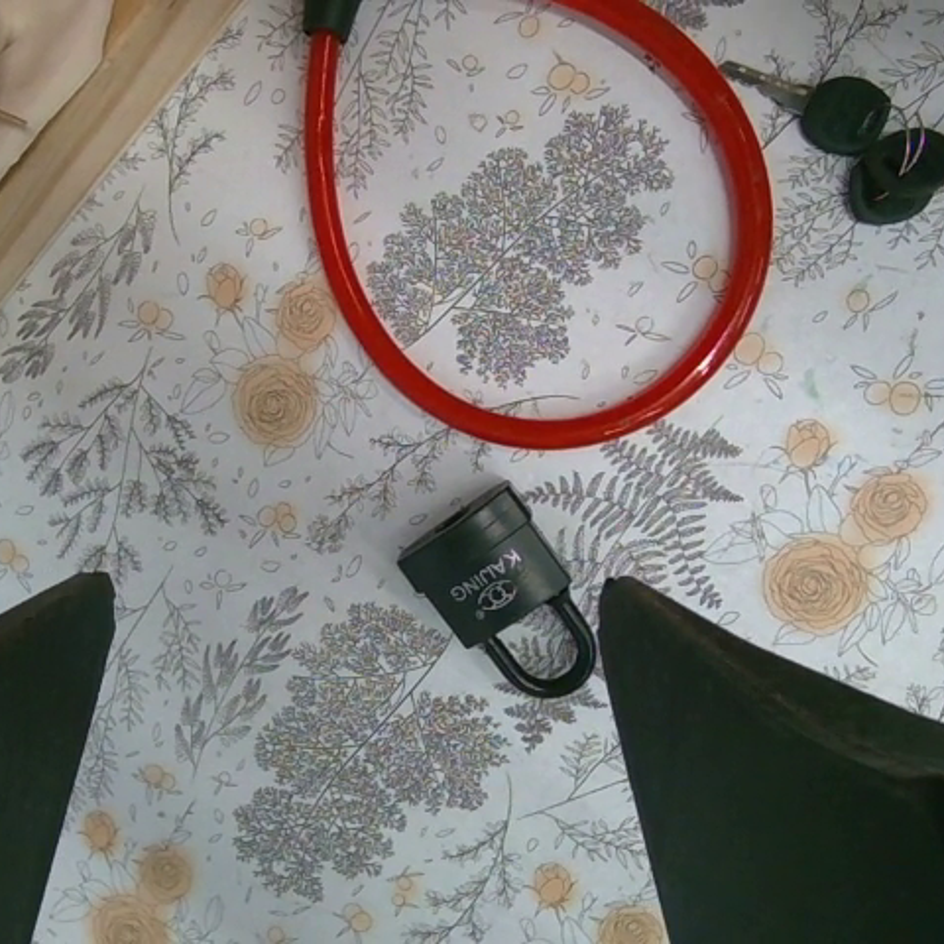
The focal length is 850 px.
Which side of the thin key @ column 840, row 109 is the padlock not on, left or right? Right
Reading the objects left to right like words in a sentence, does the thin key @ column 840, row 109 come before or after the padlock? After
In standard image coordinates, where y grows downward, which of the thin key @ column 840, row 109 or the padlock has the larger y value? The padlock
